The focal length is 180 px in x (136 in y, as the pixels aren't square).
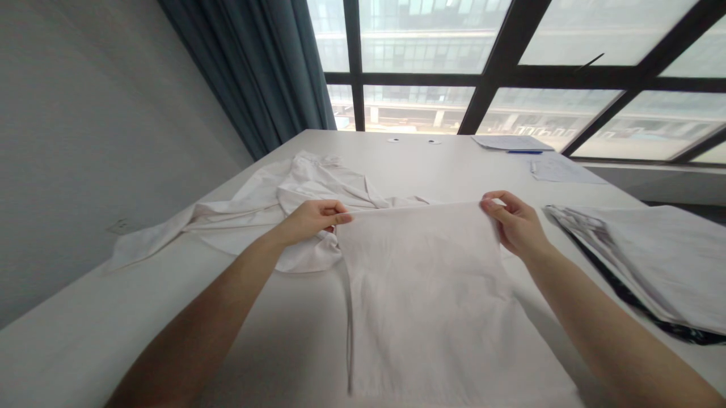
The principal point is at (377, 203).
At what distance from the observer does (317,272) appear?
321 mm

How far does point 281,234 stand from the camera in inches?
9.29

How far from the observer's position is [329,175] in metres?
0.57

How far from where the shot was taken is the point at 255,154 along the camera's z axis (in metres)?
1.30

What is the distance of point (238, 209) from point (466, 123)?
1.46 meters

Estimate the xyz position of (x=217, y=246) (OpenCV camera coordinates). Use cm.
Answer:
(-31.5, 11.3, 34.9)

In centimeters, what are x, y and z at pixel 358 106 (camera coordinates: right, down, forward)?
(-13.3, -89.1, 122.5)

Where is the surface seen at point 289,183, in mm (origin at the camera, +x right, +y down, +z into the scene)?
(-251, -76, 505)

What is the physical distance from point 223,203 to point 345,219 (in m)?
0.38

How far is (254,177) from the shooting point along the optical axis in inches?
21.19

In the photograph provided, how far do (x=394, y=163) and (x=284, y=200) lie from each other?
414 millimetres

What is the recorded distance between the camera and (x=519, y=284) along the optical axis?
28.7 centimetres

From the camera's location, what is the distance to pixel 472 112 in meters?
1.16

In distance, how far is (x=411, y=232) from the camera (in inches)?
10.47

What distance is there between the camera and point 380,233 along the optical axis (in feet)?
0.89

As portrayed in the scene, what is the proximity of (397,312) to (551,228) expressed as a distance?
0.45 m

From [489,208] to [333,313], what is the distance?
1.029ft
